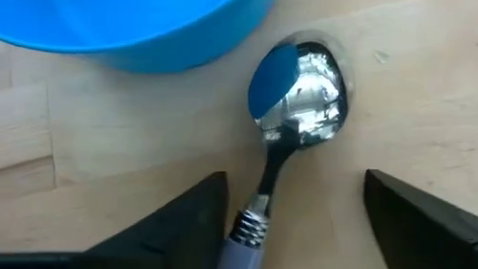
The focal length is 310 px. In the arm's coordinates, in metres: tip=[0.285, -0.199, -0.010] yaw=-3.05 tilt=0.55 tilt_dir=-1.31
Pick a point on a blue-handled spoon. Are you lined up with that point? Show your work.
Blue-handled spoon: at (293, 94)
Where the gripper would land: (303, 187)
Gap right in the picture ≈ -0.002 m
Gap up in the picture ≈ 0.029 m
Picture right, in the arm's axes = (cos(yaw), sin(yaw)) = (cos(-3.05), sin(-3.05)) = (-0.996, -0.091)
Picture up, in the arm's axes = (-sin(yaw), cos(yaw)) = (0.091, -0.996)
Move = gap right * picture right + gap up * picture up = -0.002 * (-0.996, -0.091) + 0.029 * (0.091, -0.996) = (0.005, -0.029) m
Target = tip + move = (0.285, -0.199) + (0.005, -0.029) = (0.290, -0.228) m
Distance to move = sqrt(0.005^2 + (-0.029)^2) = 0.029 m
Lined up (within 0.02 m)? 0.029 >= 0.02, so no
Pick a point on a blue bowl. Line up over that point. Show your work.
Blue bowl: at (111, 8)
Where the gripper would land: (303, 187)
Gap right in the picture ≈ -0.075 m
Gap up in the picture ≈ 0.069 m
Picture right, in the arm's axes = (cos(yaw), sin(yaw)) = (cos(-3.05), sin(-3.05)) = (-0.996, -0.091)
Picture up, in the arm's axes = (-sin(yaw), cos(yaw)) = (0.091, -0.996)
Move = gap right * picture right + gap up * picture up = -0.075 * (-0.996, -0.091) + 0.069 * (0.091, -0.996) = (0.081, -0.062) m
Target = tip + move = (0.285, -0.199) + (0.081, -0.062) = (0.366, -0.261) m
Distance to move = sqrt(0.081^2 + (-0.062)^2) = 0.102 m
Lined up already (within 0.02 m)? 0.102 >= 0.02, so no
